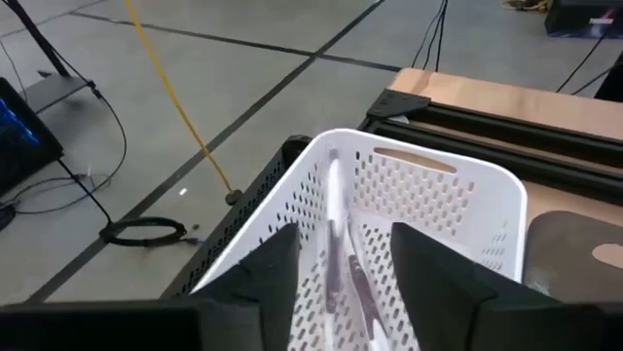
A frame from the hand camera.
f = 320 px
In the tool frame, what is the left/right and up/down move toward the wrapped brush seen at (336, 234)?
Shift 0.3 in to the right and 2.7 in down.
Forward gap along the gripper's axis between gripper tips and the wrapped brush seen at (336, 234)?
It's 4.6 in.
